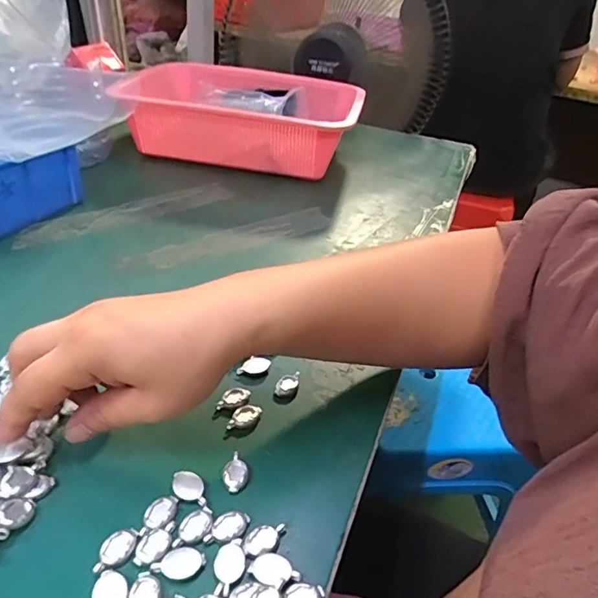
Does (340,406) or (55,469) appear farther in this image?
(340,406)

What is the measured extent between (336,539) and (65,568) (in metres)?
0.125

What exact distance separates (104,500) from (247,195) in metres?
0.391

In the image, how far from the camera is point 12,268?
417 millimetres

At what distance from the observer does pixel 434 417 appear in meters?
0.654

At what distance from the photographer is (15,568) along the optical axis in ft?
0.736

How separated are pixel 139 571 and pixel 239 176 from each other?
0.476m

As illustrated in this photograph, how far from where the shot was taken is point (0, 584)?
8.60 inches

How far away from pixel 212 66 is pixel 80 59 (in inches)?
7.22

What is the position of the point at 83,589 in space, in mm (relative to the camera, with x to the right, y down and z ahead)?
(-93, 126, 218)

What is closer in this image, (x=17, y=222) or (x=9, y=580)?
(x=9, y=580)

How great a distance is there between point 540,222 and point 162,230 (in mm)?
340

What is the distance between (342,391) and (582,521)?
6.34 inches

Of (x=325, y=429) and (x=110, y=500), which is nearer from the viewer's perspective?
(x=110, y=500)

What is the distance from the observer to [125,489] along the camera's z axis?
0.260m

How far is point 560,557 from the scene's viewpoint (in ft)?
0.629

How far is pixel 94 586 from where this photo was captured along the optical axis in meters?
0.219

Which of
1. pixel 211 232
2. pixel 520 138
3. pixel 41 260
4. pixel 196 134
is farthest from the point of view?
pixel 520 138

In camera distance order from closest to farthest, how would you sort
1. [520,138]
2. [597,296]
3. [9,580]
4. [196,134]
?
[9,580]
[597,296]
[196,134]
[520,138]

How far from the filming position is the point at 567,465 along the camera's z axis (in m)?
0.236

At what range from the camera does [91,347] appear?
22.9 cm

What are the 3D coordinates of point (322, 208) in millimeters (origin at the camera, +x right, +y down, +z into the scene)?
(26, -102, 562)

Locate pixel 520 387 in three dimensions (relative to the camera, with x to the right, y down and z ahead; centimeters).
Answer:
(13.0, 5.2, 29.6)
